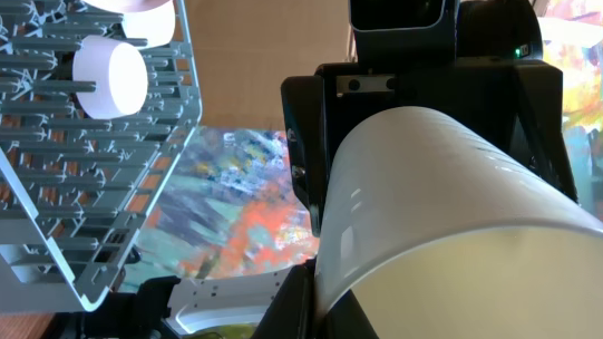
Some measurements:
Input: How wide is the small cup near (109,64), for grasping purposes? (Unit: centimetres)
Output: 9.6
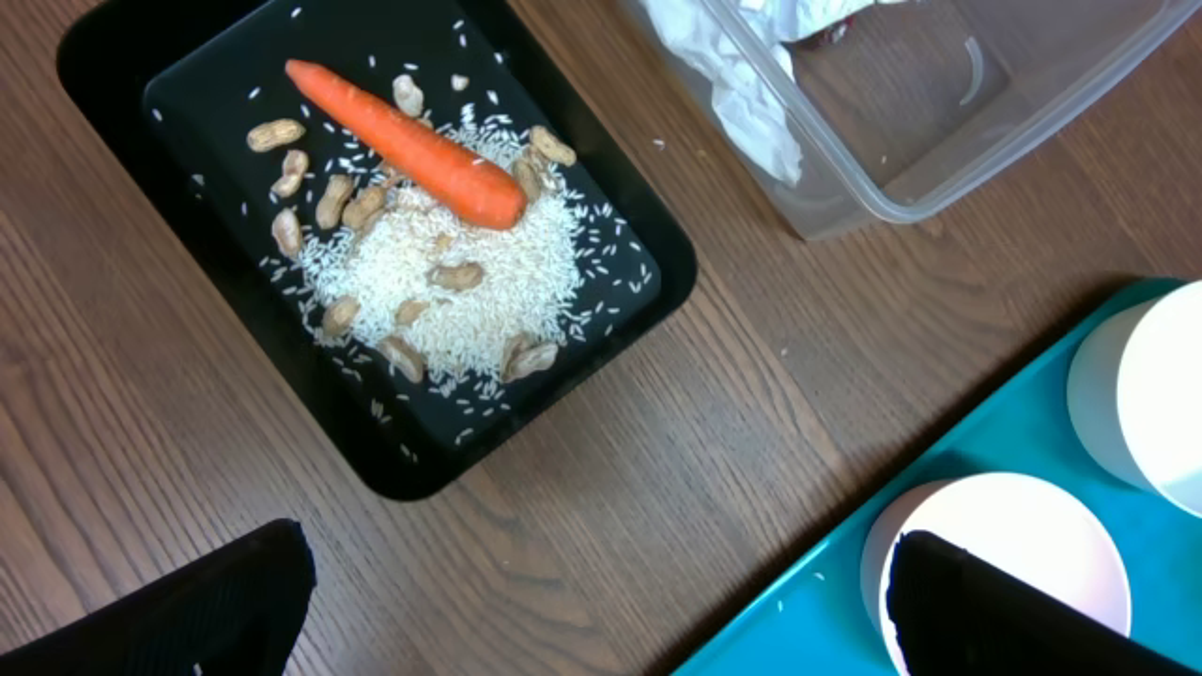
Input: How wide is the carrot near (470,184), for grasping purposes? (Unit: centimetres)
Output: 2.3
